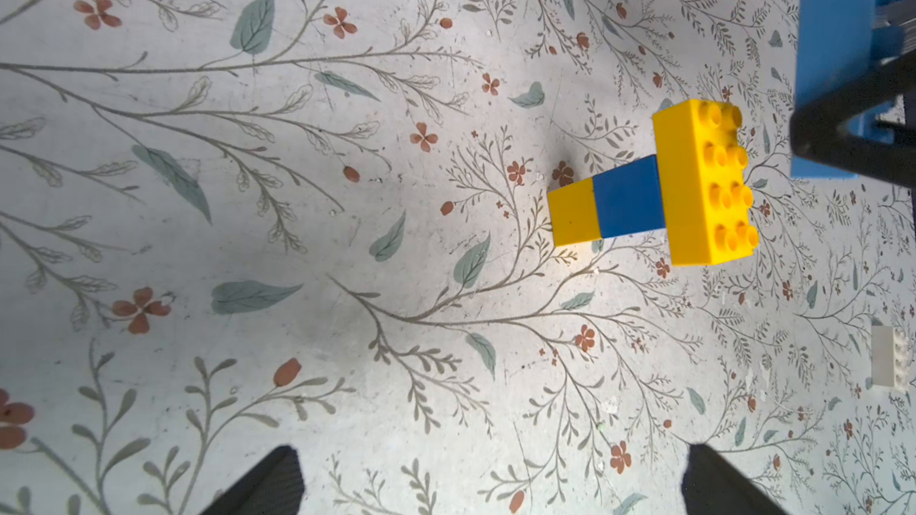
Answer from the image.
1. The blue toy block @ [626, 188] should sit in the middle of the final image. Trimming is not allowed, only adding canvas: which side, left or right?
Right.
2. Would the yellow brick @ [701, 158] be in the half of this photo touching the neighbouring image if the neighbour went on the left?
No.
